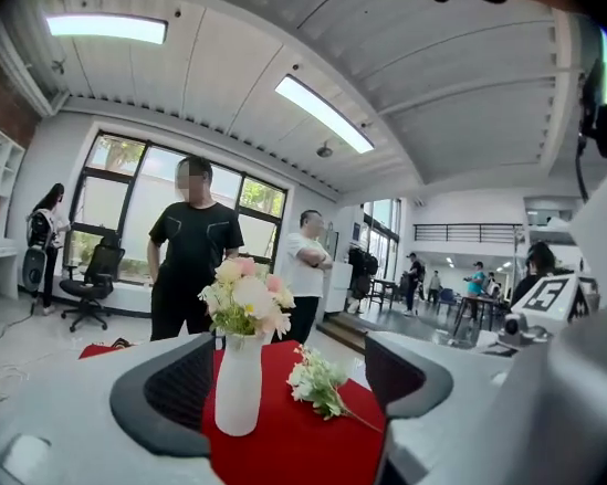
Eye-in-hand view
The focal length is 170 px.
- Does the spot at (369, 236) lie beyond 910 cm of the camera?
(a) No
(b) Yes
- (a)
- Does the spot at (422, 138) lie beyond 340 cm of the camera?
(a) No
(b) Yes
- (a)
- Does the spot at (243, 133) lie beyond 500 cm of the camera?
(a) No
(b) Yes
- (a)
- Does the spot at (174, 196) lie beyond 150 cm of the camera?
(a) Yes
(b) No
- (a)
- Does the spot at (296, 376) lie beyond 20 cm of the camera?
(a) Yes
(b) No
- (a)
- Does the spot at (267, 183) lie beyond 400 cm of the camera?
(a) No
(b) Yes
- (a)
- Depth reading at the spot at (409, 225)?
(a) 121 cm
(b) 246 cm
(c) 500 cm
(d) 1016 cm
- (c)
